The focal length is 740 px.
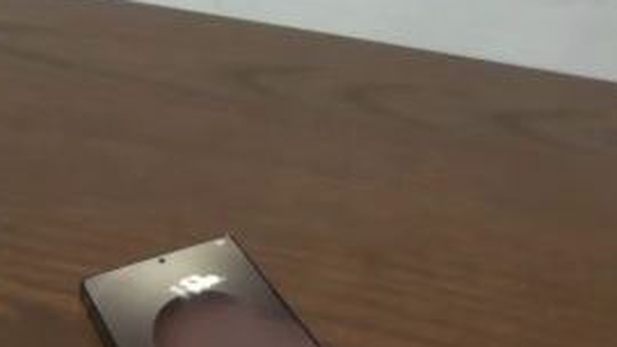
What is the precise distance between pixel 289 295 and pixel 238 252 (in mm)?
31

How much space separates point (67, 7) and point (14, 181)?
22.8 centimetres

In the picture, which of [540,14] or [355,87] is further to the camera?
[540,14]

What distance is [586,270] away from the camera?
0.409 meters

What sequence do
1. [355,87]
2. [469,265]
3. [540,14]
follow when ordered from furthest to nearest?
[540,14], [355,87], [469,265]

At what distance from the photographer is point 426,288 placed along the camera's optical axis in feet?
1.225

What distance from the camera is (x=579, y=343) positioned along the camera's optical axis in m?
0.359

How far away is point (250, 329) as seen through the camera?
1.043 ft

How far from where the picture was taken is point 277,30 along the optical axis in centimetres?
60.1

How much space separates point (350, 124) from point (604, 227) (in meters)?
0.170

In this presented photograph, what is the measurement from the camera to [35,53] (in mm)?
503

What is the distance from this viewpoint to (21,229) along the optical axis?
358 millimetres

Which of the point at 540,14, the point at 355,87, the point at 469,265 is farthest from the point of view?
the point at 540,14

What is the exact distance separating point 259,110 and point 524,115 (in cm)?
20.4

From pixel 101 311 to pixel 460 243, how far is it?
196 mm

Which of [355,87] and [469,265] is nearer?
[469,265]

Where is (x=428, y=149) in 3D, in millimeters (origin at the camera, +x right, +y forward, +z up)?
(79, 488, 16)

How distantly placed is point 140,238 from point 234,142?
10.7cm

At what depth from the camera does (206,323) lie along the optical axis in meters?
0.316

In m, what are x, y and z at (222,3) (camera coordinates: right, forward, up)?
(-0.070, 0.601, 0.139)

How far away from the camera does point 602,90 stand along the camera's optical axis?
2.025 feet

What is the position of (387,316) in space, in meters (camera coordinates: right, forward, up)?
(0.037, 0.353, -0.067)
